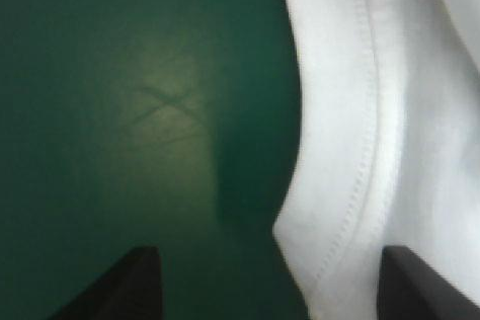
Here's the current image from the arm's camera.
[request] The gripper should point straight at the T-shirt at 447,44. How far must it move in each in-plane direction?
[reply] Shift 4.1 centimetres to the right and 5.3 centimetres up.
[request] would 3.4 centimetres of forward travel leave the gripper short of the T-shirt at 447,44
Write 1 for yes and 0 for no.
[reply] 0
